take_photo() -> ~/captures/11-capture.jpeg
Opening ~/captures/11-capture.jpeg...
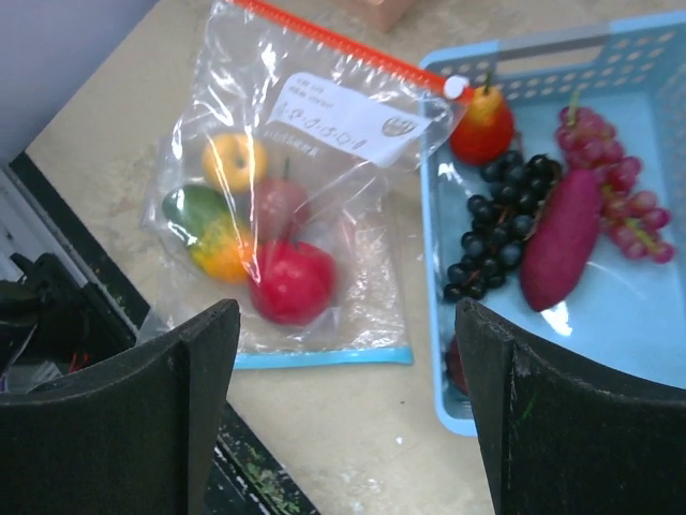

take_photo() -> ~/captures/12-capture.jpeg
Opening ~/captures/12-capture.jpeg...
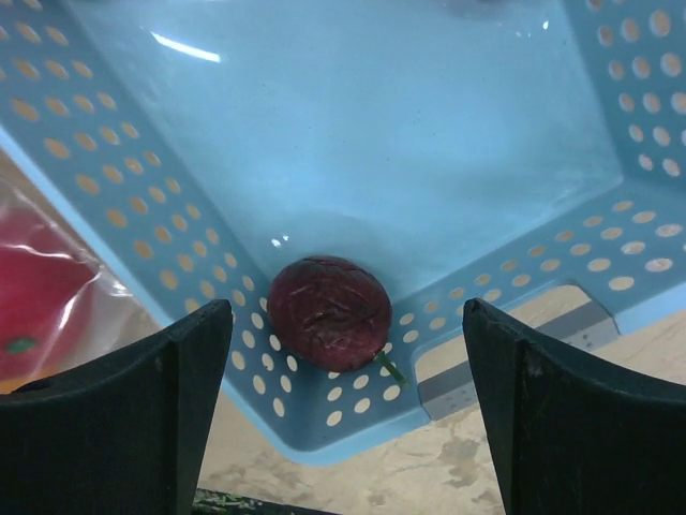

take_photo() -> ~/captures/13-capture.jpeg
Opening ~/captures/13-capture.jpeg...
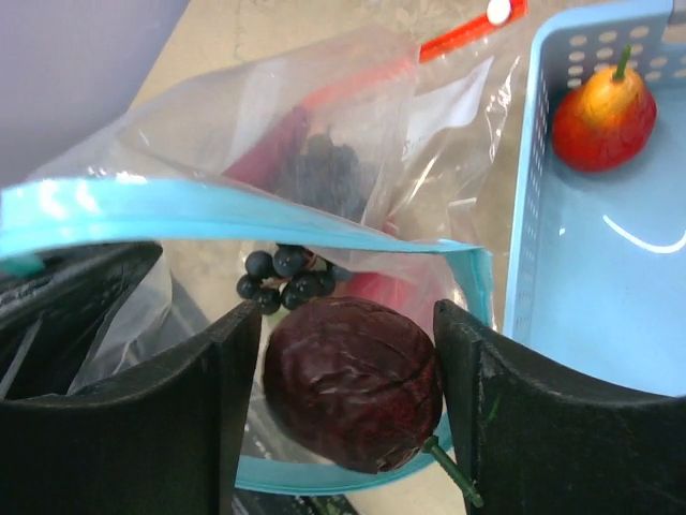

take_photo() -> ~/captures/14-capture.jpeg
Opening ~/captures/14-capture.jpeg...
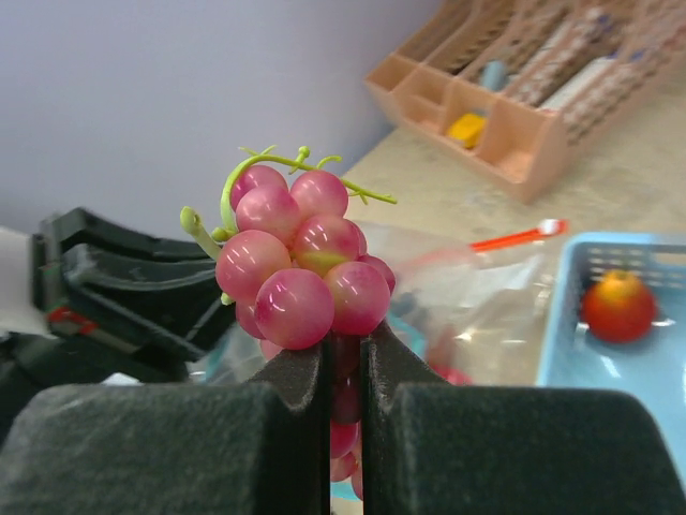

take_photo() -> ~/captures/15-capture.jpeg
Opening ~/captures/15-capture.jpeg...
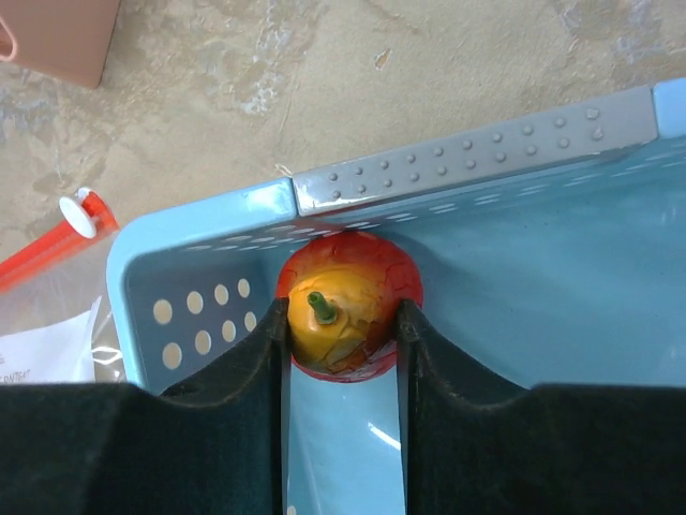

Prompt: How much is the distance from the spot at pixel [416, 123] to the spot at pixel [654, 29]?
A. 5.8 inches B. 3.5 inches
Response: B.

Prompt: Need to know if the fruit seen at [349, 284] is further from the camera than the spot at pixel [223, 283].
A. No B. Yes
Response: A.

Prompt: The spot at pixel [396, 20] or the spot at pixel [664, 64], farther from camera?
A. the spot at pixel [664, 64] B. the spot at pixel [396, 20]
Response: B.

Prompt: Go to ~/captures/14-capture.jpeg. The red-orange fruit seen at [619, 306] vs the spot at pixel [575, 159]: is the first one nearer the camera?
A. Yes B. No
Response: A.

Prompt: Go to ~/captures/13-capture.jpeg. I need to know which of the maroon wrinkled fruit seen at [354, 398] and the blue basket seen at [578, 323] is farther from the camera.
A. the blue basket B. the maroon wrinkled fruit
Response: A.

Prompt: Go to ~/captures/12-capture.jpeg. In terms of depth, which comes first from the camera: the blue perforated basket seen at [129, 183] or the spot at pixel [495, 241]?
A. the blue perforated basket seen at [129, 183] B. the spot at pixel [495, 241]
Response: A.

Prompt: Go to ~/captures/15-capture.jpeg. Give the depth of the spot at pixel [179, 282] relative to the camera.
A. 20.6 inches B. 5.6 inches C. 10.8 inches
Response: B.

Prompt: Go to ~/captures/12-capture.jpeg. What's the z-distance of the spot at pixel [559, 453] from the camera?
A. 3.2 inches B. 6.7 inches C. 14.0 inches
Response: A.

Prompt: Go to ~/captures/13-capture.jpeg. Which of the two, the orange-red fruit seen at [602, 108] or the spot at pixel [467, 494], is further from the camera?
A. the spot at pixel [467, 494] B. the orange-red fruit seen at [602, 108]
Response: B.

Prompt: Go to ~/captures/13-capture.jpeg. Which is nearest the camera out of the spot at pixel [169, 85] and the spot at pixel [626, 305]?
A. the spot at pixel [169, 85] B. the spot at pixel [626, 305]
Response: B.

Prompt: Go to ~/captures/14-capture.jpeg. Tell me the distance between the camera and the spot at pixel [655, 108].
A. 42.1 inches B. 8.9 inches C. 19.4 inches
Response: C.

